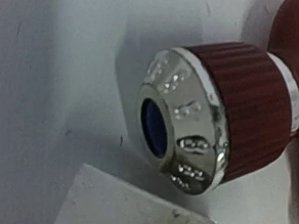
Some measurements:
**distance camera the dark red metal tap located at (259, 125)**
approx. 7.9 cm

**Of the point at (292, 221) and the point at (297, 85), which sits deeper in the scene?**
the point at (292, 221)

**distance camera the point at (38, 188)**
approx. 10.1 cm

